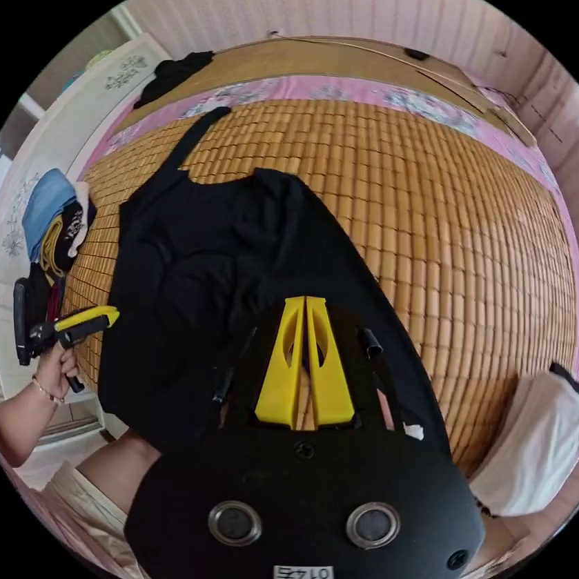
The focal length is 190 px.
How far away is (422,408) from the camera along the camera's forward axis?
18.4 centimetres

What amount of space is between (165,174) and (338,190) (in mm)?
351

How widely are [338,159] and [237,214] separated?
18.7cm

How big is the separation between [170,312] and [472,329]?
1.456ft

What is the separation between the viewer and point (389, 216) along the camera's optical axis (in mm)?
243

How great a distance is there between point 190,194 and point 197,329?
23.4cm

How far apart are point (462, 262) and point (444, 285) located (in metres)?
0.054

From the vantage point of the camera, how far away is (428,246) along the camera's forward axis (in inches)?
8.90

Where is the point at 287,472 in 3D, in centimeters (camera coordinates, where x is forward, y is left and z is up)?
(3.7, 0.2, -4.7)

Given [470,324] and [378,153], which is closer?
[470,324]

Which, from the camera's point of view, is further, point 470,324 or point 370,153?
point 370,153

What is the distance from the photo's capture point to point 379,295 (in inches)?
8.82

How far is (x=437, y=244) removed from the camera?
22.4cm

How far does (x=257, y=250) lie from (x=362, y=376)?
22.1 centimetres

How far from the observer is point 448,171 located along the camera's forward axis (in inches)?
9.49

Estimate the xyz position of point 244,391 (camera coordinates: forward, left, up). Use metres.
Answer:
(0.065, 0.017, -0.037)

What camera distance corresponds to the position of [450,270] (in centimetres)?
21.4

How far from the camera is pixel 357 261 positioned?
0.777ft

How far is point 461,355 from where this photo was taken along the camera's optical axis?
190mm

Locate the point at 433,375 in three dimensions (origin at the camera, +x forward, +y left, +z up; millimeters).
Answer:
(194, -187, -113)
